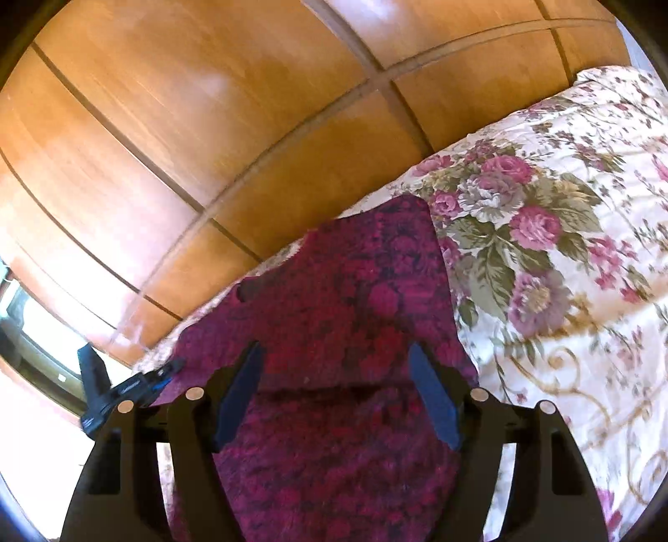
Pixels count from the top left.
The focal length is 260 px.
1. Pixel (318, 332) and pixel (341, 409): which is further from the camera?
pixel (318, 332)
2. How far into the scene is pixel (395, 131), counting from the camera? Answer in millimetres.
approx. 343 mm
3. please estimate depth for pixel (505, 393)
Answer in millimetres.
approx. 126 mm
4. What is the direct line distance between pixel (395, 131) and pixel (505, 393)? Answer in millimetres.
approx. 375 mm
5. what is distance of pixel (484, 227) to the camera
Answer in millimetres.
approx. 211 mm
